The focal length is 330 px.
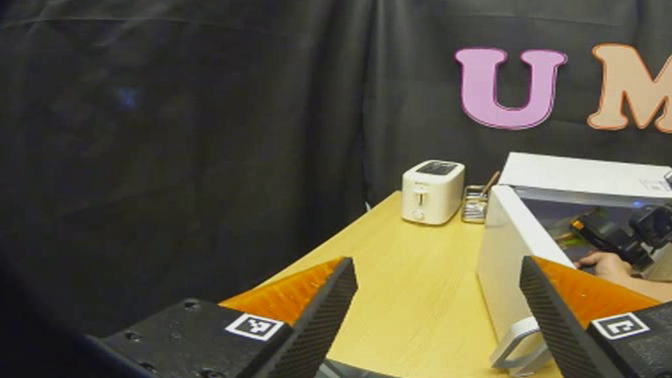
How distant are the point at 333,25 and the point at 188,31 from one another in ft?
1.507

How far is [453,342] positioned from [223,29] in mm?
838

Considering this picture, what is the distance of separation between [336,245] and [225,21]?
0.663 metres

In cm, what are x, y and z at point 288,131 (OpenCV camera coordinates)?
(-13.5, -17.1, 85.3)

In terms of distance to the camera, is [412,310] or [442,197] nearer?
[412,310]

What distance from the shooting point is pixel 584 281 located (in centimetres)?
9.6

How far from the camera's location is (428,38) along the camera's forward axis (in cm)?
79.7

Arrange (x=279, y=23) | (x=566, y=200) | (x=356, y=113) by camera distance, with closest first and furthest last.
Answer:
(x=566, y=200)
(x=279, y=23)
(x=356, y=113)

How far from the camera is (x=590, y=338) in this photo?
0.063 meters

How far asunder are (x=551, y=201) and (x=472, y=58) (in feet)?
1.668

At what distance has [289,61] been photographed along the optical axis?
78.0 cm

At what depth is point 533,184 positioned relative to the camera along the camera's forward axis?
0.537 metres

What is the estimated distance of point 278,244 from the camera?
935mm

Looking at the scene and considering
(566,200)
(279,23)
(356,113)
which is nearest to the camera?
(566,200)

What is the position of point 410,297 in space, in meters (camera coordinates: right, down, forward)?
(0.127, 0.239, 0.568)

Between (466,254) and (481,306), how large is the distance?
0.199 metres

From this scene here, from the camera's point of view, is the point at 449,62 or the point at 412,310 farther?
the point at 449,62

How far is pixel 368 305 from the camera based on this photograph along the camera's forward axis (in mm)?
560

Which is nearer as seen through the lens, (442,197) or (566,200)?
(566,200)

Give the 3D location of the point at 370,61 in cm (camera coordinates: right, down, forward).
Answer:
(9.1, -44.6, 91.4)

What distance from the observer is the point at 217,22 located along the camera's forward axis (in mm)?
610

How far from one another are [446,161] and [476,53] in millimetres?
378

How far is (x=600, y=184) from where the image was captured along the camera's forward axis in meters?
0.487
